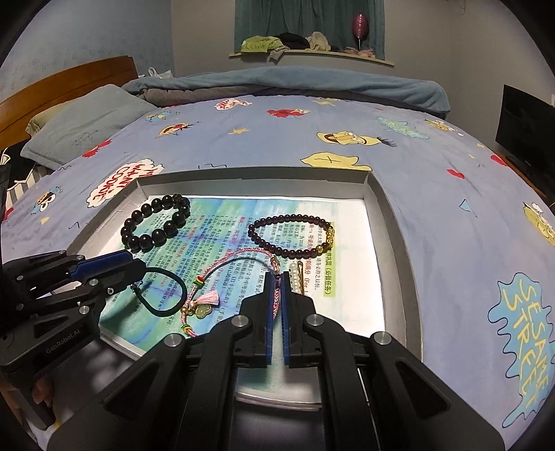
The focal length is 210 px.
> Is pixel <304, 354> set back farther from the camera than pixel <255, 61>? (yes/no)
no
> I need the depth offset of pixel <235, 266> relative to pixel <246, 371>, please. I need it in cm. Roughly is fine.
~6 centimeters
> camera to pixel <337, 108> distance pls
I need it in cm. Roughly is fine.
~62 centimeters
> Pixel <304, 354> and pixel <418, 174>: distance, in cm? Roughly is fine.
~31 centimeters
